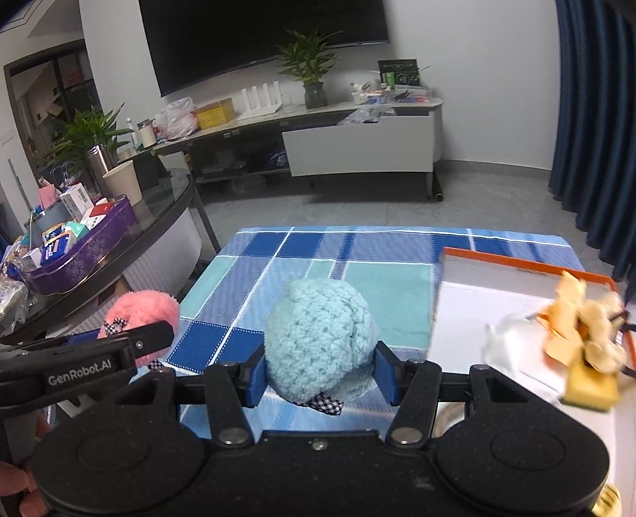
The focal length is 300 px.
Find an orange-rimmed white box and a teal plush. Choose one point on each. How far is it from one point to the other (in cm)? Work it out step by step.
Orange-rimmed white box: pixel (517, 263), depth ~ 28.5 cm
Teal plush: pixel (320, 339), depth ~ 11.3 cm
Offset in the image plane ~ 22.9 cm
Depth offset = 28.5 - 11.3 = 17.2 cm
Straight-line distance = sqrt(offset in the image plane**2 + depth offset**2) = sqrt(22.9**2 + 17.2**2) = 28.6 cm
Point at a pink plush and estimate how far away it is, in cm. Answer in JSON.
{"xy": [142, 314], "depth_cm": 17.7}
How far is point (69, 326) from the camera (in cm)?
43.2
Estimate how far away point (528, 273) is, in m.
0.28
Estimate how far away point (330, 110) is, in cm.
113.3
